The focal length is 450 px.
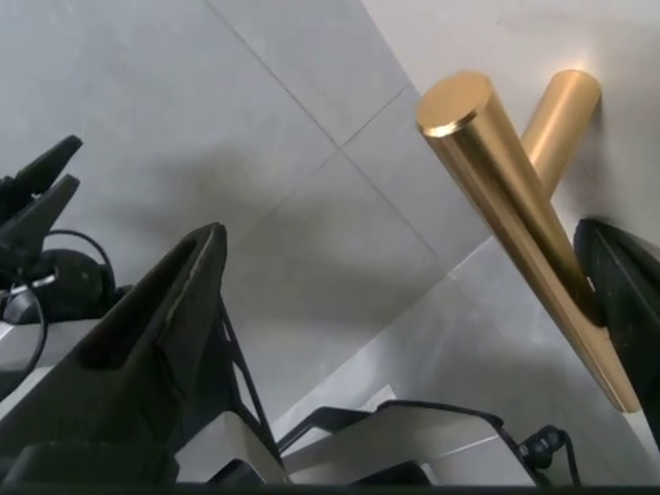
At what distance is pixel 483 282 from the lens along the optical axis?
85.3cm

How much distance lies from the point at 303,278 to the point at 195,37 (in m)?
0.420

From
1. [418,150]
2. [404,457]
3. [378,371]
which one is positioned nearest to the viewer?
[404,457]

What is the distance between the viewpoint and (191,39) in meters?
0.559

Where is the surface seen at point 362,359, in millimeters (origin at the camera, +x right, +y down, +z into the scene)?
(72, 244, 977)

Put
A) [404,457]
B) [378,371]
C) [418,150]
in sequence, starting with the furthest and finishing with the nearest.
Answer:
[378,371], [418,150], [404,457]

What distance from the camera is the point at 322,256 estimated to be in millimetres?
795

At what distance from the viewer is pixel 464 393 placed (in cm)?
78.1

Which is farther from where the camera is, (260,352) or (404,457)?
(260,352)

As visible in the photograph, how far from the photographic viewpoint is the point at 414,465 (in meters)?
0.523

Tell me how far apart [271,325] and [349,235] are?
0.786ft

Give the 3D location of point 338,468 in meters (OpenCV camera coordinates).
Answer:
(0.012, 0.286, 0.583)

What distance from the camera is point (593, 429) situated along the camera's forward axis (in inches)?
24.86

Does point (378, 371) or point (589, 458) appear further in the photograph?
point (378, 371)

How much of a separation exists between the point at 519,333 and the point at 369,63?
0.512 metres

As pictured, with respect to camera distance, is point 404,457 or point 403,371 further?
point 403,371

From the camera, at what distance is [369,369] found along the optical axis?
95.4 cm

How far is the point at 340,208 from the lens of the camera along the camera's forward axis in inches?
29.27

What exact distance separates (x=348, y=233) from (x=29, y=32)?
19.48 inches

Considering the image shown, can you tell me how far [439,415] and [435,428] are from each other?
0.016 metres

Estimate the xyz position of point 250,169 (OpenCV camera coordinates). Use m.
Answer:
(-0.115, -0.115, 0.674)

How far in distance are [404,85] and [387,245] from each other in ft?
0.929

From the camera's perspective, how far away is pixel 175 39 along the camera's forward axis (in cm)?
55.7
